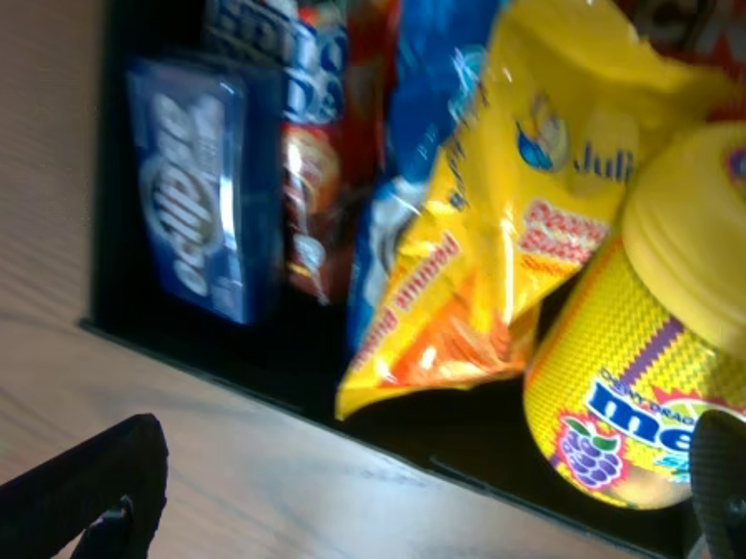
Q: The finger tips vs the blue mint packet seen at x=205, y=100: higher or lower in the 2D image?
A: Lower.
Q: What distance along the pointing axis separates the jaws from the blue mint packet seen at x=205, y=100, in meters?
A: Roughly 0.07 m.
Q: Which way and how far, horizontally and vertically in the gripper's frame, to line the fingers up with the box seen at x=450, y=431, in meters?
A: Right 0.01 m, down 0.05 m.
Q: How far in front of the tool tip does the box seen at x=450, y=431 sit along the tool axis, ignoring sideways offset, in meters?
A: Roughly 0.06 m.
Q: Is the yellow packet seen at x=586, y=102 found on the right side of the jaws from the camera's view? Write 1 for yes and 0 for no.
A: 1
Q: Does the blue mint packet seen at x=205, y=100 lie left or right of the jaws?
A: Left.
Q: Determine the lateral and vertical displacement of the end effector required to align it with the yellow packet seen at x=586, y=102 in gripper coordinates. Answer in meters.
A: Right 0.03 m, up 0.06 m.
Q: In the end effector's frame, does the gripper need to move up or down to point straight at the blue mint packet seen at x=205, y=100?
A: Up.
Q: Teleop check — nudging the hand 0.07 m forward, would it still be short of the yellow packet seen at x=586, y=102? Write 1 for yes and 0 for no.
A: 0
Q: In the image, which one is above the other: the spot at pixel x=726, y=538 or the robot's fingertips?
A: The robot's fingertips.
